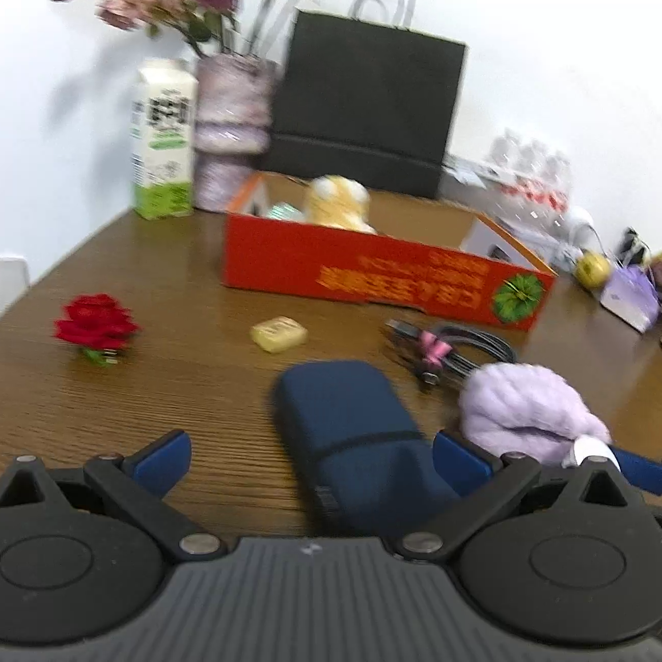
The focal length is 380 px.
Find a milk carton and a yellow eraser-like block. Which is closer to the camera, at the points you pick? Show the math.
Milk carton: pixel (162, 143), depth ≈ 42.8 cm
Yellow eraser-like block: pixel (279, 334), depth ≈ 27.2 cm
Compare the depths: 27.2 < 42.8
Closer: yellow eraser-like block
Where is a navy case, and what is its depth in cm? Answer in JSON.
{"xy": [355, 438], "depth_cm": 17.7}
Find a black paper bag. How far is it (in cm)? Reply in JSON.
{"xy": [365, 107], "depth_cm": 45.3}
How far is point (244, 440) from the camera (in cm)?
20.1
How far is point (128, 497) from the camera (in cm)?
7.3
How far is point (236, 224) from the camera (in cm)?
30.0
